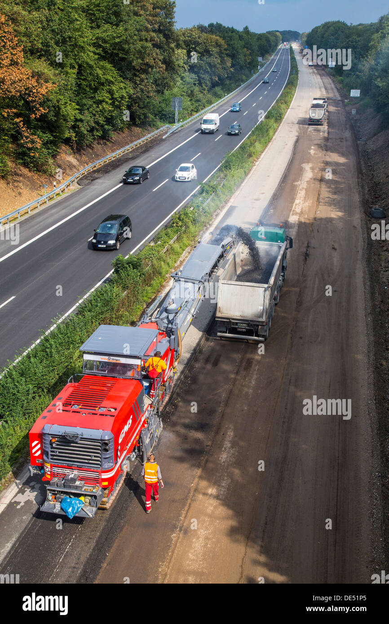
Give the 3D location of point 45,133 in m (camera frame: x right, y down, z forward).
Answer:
(-11.31, -13.56, 36.62)

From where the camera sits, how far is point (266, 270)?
21062mm

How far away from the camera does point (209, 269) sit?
19.1m

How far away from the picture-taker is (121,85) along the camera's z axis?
45.3m

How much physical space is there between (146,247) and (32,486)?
15.4 meters

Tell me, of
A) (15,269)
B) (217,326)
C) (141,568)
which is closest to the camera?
(141,568)

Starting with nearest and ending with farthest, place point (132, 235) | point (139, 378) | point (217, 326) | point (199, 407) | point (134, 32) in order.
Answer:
point (139, 378)
point (199, 407)
point (217, 326)
point (132, 235)
point (134, 32)

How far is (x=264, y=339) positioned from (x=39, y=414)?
862 cm

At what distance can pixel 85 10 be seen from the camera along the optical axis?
142 feet

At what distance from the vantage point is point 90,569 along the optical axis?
33.6ft

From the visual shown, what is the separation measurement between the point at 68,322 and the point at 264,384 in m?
7.37

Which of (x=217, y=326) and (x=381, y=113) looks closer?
(x=217, y=326)

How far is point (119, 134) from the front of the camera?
164 ft

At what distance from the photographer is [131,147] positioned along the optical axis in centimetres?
4928

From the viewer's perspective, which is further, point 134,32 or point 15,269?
point 134,32

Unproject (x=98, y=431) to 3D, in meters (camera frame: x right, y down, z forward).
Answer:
(-2.07, 2.57, 10.35)

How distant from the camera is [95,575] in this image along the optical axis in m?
10.1

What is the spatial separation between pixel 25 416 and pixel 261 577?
25.4 feet

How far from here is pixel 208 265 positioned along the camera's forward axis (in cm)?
1927

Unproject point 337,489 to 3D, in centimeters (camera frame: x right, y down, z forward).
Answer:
(362, 450, 1220)

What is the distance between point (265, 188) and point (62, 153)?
1719 centimetres

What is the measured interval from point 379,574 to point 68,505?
6769mm

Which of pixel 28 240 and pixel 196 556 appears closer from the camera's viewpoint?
pixel 196 556
